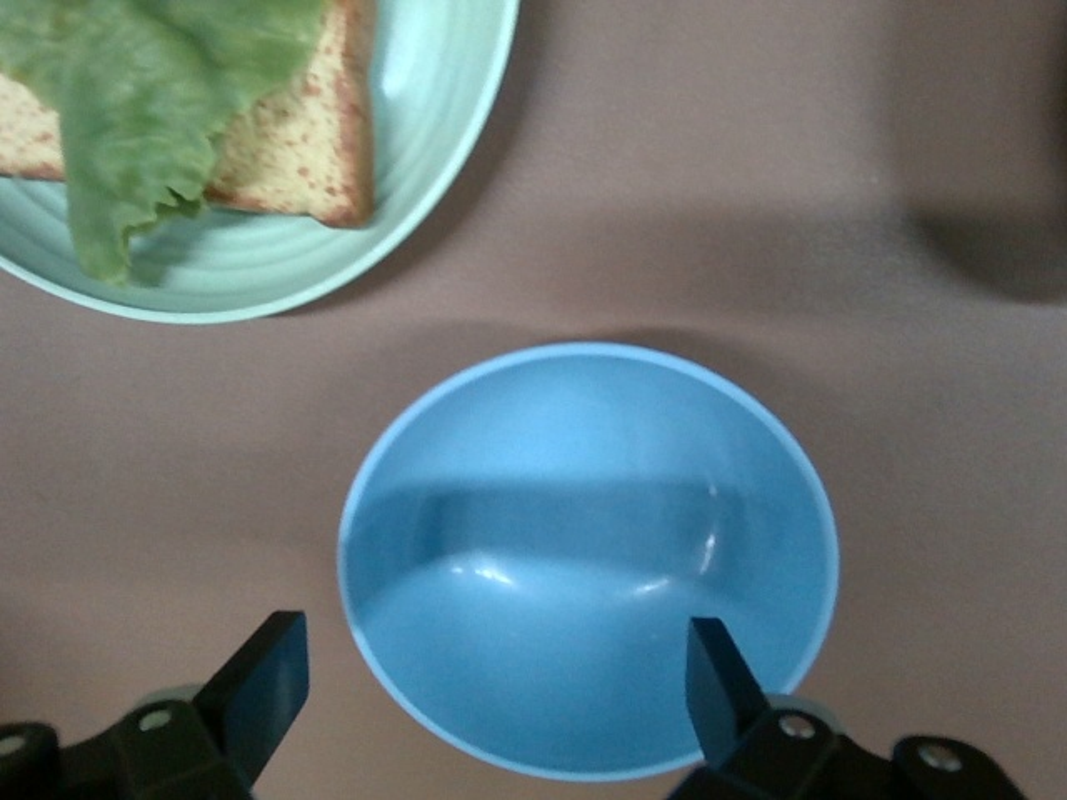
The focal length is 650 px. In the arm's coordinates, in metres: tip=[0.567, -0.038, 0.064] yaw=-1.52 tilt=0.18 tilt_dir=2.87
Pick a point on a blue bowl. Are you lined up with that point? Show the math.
Blue bowl: pixel (576, 499)
Going straight down, the gripper lands at: (520, 536)
Error right in the picture: about 0.020 m
Error up in the picture: about 0.014 m
Picture right, in the arm's axes = (cos(yaw), sin(yaw)) = (cos(-1.52), sin(-1.52)) = (0.051, -0.999)
Picture up, in the arm's axes = (-sin(yaw), cos(yaw)) = (0.999, 0.051)
Move = error right * picture right + error up * picture up = 0.020 * (0.051, -0.999) + 0.014 * (0.999, 0.051) = (0.015, -0.019) m
New position = tip + move = (0.567, -0.038) + (0.015, -0.019) = (0.582, -0.057) m
Length of the move = sqrt(0.015^2 + (-0.019)^2) = 0.024 m
Lined up (within 0.02 m)? 0.024 >= 0.02, so no
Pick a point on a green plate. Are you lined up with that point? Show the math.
Green plate: pixel (220, 265)
Going straight down, the gripper lands at: (520, 536)
Error right in the picture: about -0.091 m
Error up in the picture: about 0.095 m
Picture right, in the arm's axes = (cos(yaw), sin(yaw)) = (cos(-1.52), sin(-1.52)) = (0.051, -0.999)
Picture up, in the arm's axes = (-sin(yaw), cos(yaw)) = (0.999, 0.051)
Move = error right * picture right + error up * picture up = -0.091 * (0.051, -0.999) + 0.095 * (0.999, 0.051) = (0.090, 0.096) m
New position = tip + move = (0.567, -0.038) + (0.090, 0.096) = (0.657, 0.058) m
Length of the move = sqrt(0.090^2 + 0.096^2) = 0.132 m
Lined up (within 0.02 m)? 0.132 >= 0.02, so no
